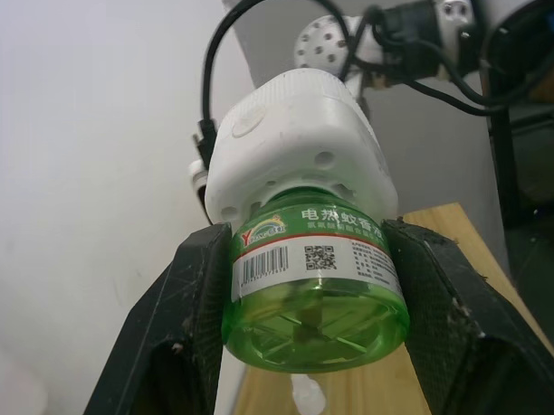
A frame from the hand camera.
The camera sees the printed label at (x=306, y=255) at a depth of 72 mm.
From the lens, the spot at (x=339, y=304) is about 69 mm away.
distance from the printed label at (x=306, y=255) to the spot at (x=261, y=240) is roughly 12 mm
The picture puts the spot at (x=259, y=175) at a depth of 97 mm.
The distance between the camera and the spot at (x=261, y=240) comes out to 78 mm.
